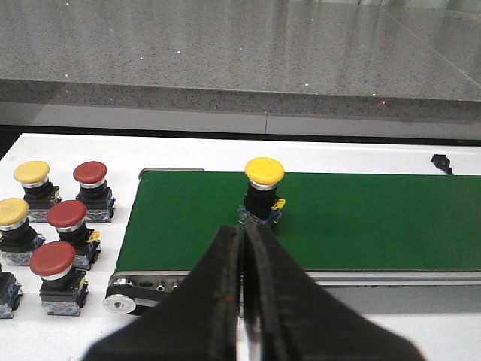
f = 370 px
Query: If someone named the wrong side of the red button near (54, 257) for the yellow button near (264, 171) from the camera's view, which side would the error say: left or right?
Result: left
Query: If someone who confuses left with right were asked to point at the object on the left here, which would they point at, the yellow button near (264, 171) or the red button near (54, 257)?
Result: the yellow button
